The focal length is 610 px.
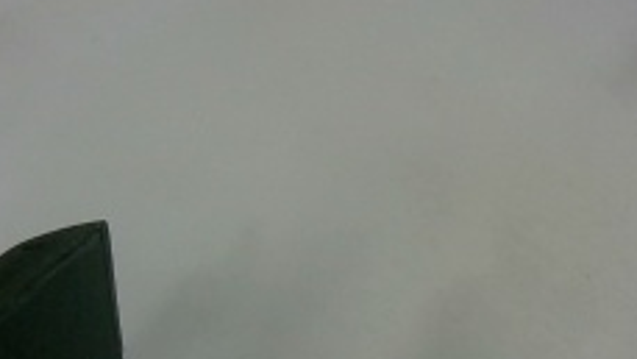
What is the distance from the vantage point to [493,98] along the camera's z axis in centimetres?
29.5

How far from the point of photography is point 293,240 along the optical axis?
0.240 m

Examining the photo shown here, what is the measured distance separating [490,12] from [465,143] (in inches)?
4.02

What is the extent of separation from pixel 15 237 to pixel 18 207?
1.5 cm

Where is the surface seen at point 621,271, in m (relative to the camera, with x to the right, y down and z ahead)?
(0.123, 0.037, 0.235)

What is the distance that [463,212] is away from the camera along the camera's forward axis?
9.88 inches

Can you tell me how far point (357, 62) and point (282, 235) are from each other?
0.358ft

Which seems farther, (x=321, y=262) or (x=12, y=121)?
(x=12, y=121)

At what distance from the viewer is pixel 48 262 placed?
0.077m

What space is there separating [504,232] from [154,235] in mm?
142

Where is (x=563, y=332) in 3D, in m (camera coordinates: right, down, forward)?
(0.092, 0.057, 0.218)

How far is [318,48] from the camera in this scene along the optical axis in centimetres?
31.3

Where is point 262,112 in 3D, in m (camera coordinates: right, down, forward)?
(-0.025, -0.030, 0.284)

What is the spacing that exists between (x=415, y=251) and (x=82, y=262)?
0.174 meters

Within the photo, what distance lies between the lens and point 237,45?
1.022 ft

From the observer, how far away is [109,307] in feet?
0.282

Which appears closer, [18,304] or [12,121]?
[18,304]

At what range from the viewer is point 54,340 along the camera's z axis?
2.93 inches

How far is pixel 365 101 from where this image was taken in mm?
291

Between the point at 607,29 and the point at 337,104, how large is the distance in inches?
6.52

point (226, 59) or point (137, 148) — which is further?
point (226, 59)

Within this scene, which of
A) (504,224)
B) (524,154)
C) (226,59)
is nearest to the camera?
(504,224)

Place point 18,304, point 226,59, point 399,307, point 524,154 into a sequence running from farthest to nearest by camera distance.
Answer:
point 226,59
point 524,154
point 399,307
point 18,304
